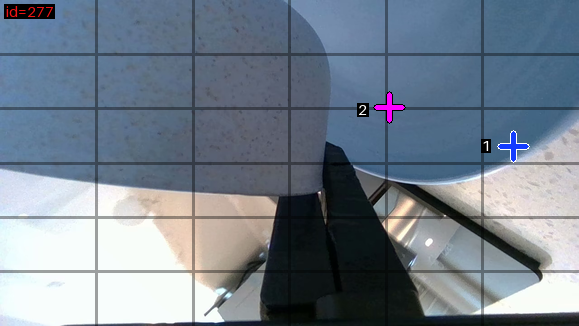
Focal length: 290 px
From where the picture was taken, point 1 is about 9.6 centimetres away.
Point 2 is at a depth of 16.0 centimetres.
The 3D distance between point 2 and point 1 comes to 7.1 centimetres.
